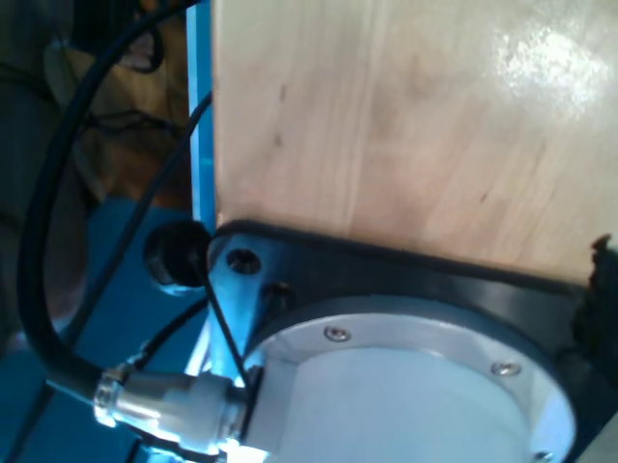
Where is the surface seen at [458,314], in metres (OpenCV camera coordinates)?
(0.046, 0.024, 0.179)

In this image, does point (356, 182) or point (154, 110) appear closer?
point (356, 182)

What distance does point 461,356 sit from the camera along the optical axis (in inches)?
7.31

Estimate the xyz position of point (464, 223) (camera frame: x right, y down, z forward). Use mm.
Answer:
(47, -4, 173)

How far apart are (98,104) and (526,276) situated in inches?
42.97

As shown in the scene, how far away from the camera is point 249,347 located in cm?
20.3

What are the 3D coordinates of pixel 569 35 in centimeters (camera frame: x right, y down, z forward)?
(5.9, -4.5, 13.4)

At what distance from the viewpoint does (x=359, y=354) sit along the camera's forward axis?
0.186m

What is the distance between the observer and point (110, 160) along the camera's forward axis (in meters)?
1.243

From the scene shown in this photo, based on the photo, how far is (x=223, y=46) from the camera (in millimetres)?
151

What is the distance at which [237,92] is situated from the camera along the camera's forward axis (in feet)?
0.520

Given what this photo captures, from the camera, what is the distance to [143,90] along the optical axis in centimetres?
108.9

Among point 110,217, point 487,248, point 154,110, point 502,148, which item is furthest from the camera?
point 110,217

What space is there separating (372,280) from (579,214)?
0.062 meters

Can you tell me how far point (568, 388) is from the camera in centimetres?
20.4

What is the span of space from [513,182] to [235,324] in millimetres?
109

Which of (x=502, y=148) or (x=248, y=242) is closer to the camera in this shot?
(x=502, y=148)

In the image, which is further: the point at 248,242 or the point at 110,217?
the point at 110,217

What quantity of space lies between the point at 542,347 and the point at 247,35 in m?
0.134

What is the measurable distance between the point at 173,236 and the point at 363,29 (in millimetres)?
97

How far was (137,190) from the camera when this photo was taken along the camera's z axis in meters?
1.284

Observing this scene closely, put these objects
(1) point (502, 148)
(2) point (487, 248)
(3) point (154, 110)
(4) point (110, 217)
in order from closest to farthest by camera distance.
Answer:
(1) point (502, 148)
(2) point (487, 248)
(3) point (154, 110)
(4) point (110, 217)
